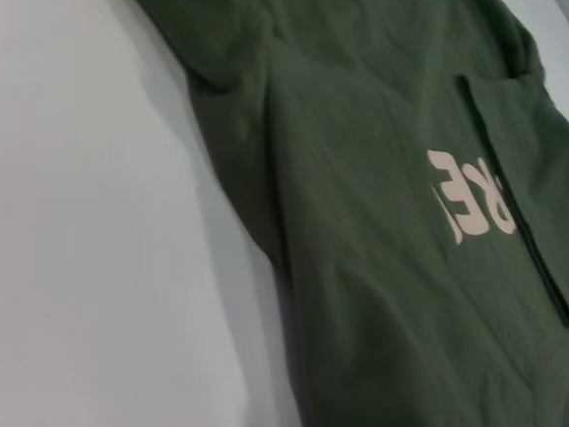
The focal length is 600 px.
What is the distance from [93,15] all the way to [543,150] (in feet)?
1.106

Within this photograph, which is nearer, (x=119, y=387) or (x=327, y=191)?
(x=119, y=387)

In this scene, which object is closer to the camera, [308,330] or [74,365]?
[74,365]

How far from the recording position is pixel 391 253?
0.238 m

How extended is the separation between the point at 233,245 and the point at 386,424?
0.076 metres

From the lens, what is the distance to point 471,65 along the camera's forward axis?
0.445 meters

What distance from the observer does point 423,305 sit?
0.236 meters

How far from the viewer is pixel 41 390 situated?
14.4 cm

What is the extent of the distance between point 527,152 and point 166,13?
291 mm

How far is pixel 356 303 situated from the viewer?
0.202m

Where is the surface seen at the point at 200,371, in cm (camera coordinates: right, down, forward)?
(-2.5, 4.6, 17.6)

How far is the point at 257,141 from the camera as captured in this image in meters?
0.220

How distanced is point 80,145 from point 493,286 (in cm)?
21.7

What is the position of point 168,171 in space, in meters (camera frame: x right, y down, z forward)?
(-0.039, -0.014, 0.203)

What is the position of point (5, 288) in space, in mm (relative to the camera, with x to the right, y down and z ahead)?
(-69, 19, 149)

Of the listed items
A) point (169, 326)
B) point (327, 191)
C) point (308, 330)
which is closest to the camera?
point (169, 326)

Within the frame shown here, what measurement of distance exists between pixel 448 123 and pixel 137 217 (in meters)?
0.245

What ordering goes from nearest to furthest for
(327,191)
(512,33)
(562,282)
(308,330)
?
(308,330) < (327,191) < (562,282) < (512,33)

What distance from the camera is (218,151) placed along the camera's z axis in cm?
21.7

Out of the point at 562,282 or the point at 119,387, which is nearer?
the point at 119,387

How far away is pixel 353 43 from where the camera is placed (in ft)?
1.094

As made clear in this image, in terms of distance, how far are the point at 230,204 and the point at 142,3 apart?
8.5cm

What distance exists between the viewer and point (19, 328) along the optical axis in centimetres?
14.7
